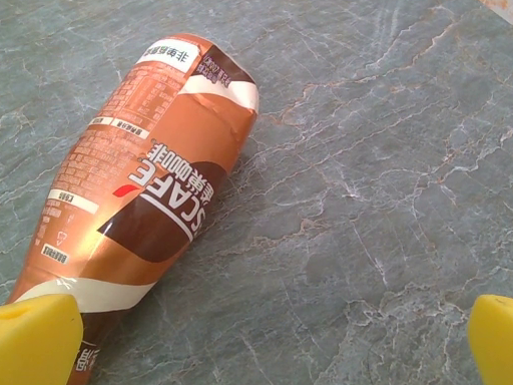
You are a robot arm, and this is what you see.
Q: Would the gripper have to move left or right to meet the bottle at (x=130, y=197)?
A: left
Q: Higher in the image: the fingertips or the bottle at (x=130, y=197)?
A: the bottle at (x=130, y=197)
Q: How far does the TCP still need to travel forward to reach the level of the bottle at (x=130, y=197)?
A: ~4.6 cm
